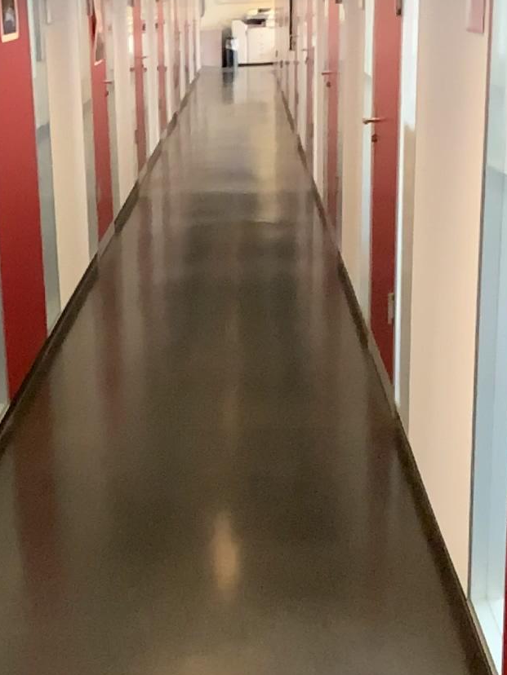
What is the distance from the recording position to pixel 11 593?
363cm

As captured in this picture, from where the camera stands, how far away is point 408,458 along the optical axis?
4510mm

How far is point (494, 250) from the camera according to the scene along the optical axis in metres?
2.93

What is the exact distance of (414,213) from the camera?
4.26 meters

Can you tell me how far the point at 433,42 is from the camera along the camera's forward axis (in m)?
3.89

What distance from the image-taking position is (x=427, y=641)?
3369mm

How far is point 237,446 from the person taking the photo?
190 inches
